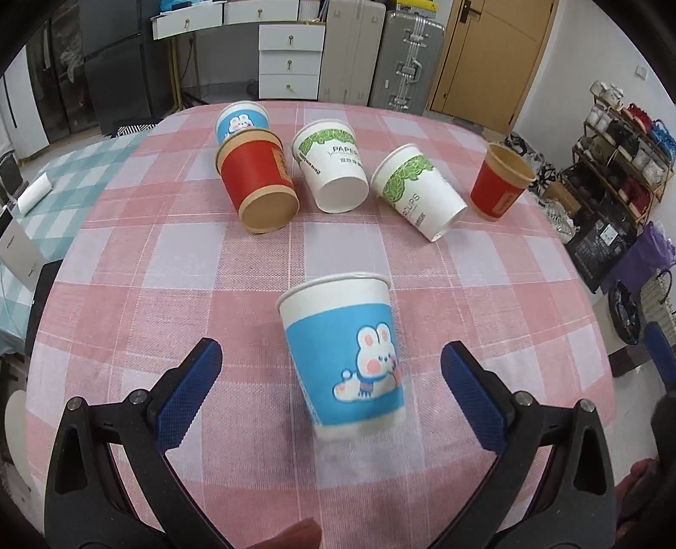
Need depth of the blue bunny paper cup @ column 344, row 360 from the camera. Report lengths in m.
0.130 meters, roughly.
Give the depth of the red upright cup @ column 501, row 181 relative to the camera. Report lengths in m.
Maybe 0.252 meters.
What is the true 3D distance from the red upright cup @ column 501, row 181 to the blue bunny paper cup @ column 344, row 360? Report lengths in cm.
approx 27.1 centimeters
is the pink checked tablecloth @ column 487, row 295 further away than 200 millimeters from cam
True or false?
True
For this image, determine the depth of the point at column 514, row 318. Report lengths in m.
It's 0.226 meters away.
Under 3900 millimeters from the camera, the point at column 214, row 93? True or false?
True
